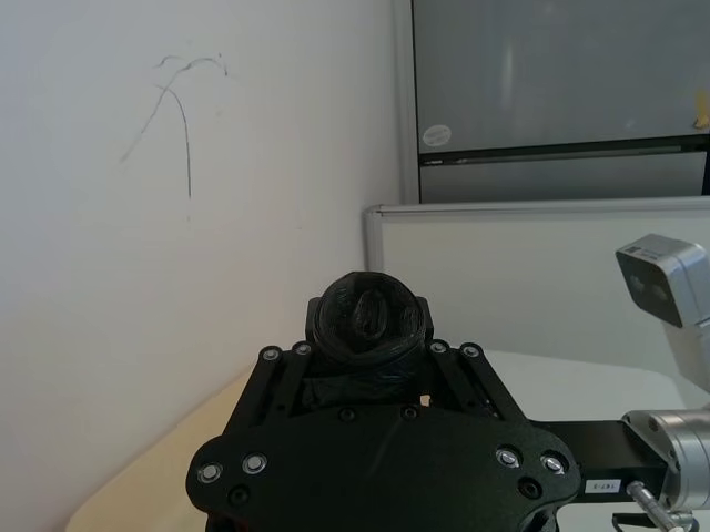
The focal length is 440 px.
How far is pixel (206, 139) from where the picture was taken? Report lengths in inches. roughly 17.5 in
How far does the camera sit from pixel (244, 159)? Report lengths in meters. roughly 0.498 m
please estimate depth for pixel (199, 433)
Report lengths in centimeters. roughly 48.8 cm
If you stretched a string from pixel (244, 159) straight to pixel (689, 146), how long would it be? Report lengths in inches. roughly 30.7 in
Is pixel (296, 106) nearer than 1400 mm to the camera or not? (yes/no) yes
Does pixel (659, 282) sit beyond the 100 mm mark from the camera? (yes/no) yes
